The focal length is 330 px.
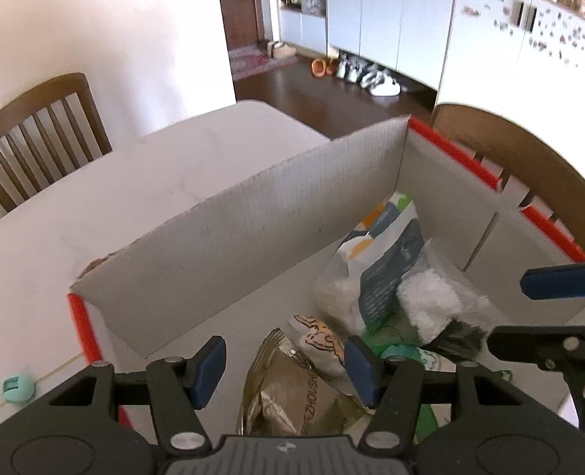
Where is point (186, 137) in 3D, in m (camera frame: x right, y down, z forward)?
(-0.148, -0.144, 0.439)

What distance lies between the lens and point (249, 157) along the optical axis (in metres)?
0.40

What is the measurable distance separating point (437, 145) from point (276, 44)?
2.74 m

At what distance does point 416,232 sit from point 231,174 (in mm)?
223

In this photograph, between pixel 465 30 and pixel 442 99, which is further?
pixel 442 99

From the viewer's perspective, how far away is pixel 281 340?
218 millimetres

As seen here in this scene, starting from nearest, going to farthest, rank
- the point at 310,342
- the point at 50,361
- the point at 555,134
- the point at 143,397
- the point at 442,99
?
1. the point at 143,397
2. the point at 310,342
3. the point at 50,361
4. the point at 555,134
5. the point at 442,99

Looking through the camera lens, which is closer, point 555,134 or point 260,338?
point 260,338

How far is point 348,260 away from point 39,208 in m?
0.43

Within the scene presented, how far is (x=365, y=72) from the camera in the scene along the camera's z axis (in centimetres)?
207.4

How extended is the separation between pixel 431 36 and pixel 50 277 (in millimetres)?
2002

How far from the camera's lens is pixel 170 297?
0.730ft

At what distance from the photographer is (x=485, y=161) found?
0.46 metres

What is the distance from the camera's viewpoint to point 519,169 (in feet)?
1.36

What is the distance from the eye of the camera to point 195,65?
1064 mm

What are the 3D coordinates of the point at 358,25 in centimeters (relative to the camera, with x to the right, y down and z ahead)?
(44.6, -144.5, 188.9)

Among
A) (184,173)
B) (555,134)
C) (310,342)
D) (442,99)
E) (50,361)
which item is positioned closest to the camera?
(310,342)

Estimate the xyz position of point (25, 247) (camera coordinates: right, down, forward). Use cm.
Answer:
(-34.6, 0.5, 32.7)

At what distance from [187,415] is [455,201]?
25.0 centimetres

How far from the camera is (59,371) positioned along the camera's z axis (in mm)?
230

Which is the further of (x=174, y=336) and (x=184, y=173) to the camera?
(x=184, y=173)

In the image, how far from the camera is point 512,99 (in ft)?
4.33

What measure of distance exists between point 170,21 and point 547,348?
1.22 m
